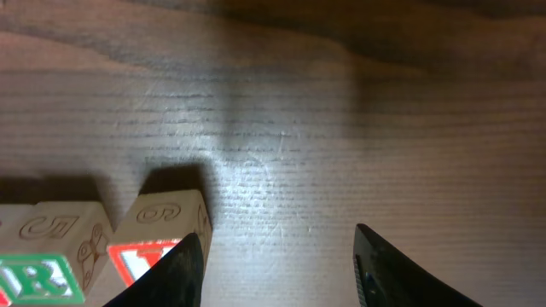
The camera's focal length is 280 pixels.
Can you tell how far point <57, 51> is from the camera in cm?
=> 9.5 centimeters
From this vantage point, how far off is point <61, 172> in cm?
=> 11.9 centimeters
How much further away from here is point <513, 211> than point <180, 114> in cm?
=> 2.8 centimeters
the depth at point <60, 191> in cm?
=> 12.4 centimeters
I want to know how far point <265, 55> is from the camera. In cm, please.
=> 9.8 centimeters
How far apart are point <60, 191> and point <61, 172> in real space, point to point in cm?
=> 1.1 centimeters
